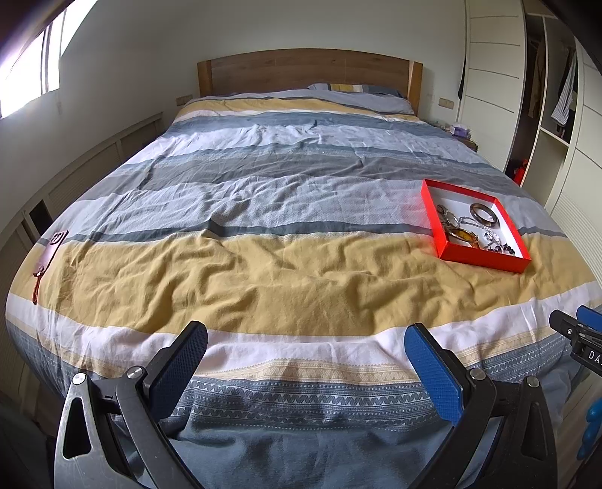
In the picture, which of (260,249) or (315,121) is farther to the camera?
(315,121)

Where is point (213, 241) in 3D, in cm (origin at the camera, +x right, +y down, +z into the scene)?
(-13.5, -2.1, 32.3)

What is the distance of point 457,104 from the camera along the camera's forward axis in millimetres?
1480

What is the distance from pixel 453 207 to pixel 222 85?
1.922 m

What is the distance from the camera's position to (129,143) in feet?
4.098

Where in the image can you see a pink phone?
(56, 246)

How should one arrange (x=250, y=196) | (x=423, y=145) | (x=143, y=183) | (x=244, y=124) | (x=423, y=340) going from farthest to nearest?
(x=244, y=124) → (x=423, y=145) → (x=143, y=183) → (x=250, y=196) → (x=423, y=340)

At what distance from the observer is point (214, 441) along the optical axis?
13.4 cm

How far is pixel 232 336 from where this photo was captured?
220mm

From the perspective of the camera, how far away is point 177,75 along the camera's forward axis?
1328 millimetres

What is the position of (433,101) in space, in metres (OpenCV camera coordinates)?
(1.156, -1.397, 1.513)

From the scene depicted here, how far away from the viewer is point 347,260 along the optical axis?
30.9 cm

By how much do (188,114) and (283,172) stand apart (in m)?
1.178

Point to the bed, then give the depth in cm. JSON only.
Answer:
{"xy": [263, 285], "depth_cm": 26.3}

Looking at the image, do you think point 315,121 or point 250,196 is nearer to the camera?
point 250,196

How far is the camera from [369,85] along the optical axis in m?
1.437

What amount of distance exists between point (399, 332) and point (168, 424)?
25.1 cm

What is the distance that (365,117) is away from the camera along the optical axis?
3.615ft

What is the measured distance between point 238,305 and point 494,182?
84.2 cm
